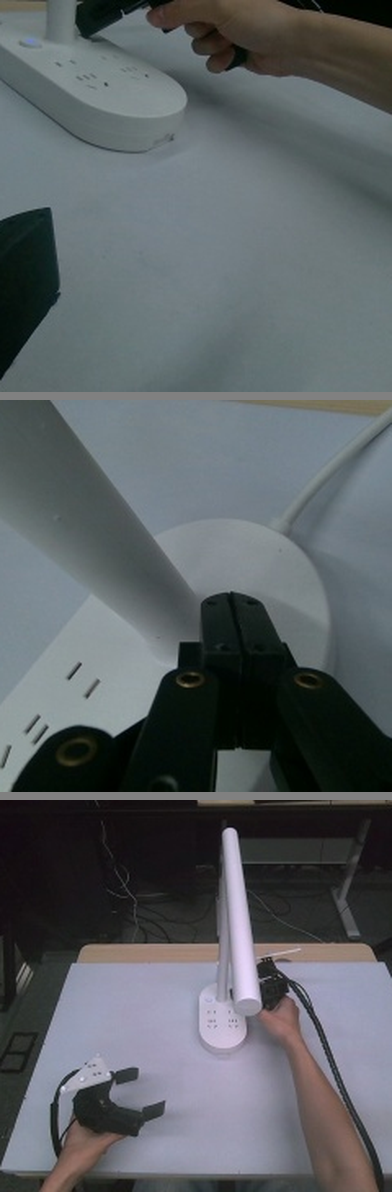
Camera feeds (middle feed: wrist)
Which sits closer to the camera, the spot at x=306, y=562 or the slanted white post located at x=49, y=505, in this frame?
The slanted white post located at x=49, y=505.
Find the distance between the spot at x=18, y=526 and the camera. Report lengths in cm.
~6.9 cm.
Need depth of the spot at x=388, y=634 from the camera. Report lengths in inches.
~5.1 in.
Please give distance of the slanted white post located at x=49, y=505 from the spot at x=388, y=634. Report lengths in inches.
~4.7 in.
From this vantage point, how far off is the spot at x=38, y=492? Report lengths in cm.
~6.3 cm.
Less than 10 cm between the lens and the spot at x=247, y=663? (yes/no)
Yes.
